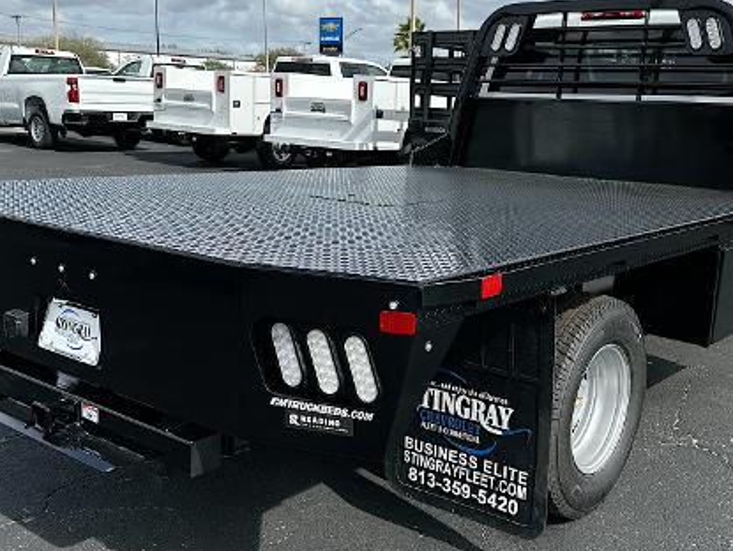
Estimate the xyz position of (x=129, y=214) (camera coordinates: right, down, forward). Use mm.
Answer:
(-814, -211, 3279)

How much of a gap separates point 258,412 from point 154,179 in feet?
7.19

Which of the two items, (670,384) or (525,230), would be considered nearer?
(525,230)

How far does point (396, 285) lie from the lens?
228 cm

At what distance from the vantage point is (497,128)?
5908mm

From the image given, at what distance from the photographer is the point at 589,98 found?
5.48 m

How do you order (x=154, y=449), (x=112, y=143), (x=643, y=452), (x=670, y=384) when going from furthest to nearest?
(x=112, y=143)
(x=670, y=384)
(x=643, y=452)
(x=154, y=449)

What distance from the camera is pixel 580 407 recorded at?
344 cm

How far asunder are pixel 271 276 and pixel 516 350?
855mm

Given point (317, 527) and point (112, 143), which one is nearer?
point (317, 527)

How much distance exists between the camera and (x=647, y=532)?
3426 mm

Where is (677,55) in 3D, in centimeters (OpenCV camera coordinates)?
(177, -125, 521)

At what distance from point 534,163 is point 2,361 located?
3339 mm

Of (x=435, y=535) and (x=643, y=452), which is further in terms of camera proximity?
(x=643, y=452)

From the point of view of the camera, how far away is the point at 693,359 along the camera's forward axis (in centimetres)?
553

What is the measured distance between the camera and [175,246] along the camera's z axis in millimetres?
2668

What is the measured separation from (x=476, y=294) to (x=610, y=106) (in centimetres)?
334

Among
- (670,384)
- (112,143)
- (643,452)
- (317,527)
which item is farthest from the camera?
(112,143)

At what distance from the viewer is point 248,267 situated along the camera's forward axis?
7.97ft

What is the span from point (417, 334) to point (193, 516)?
5.45ft

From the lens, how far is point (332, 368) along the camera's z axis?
2473 millimetres

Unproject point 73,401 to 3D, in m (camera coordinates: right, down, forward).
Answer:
(-0.97, 0.42, 3.19)

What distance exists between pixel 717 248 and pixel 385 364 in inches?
82.4
